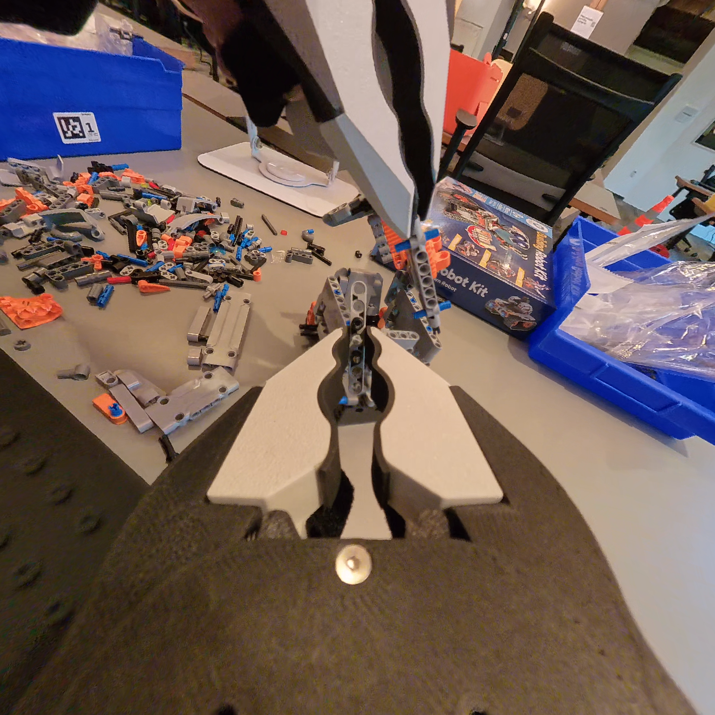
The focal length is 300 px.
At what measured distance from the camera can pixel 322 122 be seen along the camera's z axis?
4.20 inches

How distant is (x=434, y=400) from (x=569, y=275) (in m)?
0.377

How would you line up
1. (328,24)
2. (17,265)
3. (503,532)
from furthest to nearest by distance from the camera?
(17,265) → (328,24) → (503,532)

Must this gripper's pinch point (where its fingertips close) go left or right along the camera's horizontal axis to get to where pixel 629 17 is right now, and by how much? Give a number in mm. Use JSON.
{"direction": "right", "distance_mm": 4385}

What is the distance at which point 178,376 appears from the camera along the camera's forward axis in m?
0.221

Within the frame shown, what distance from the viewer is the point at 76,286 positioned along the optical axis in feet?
0.809

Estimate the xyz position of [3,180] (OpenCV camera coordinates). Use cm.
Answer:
(-34.8, -17.4, 29.5)

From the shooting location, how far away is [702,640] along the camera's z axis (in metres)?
0.204

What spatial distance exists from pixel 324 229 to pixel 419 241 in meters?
0.311

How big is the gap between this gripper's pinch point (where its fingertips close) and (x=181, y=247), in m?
0.253

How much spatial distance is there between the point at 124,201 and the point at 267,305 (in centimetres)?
20.6

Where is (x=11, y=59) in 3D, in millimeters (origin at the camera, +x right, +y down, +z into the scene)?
(-320, -275, 278)

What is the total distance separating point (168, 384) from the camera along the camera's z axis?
215mm

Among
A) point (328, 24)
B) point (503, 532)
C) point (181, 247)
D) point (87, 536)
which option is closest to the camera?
point (503, 532)

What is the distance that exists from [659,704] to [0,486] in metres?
0.230

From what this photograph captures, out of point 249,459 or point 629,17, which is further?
point 629,17

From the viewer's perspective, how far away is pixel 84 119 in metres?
0.348

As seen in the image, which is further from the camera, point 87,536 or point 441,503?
point 87,536

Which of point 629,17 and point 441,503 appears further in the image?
point 629,17

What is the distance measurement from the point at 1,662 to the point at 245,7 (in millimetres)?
231

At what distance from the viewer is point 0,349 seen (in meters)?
0.190

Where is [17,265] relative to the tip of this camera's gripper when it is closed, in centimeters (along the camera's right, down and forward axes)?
(-27.1, -5.8, 8.7)

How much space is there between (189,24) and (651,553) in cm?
71.5

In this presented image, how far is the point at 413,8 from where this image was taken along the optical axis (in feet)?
0.343

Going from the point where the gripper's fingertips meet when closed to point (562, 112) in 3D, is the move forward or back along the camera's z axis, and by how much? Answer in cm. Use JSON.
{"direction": "forward", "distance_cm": 81.9}

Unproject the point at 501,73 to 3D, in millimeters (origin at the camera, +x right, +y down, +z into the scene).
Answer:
(683, -1349, 1423)

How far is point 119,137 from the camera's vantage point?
38.6 centimetres
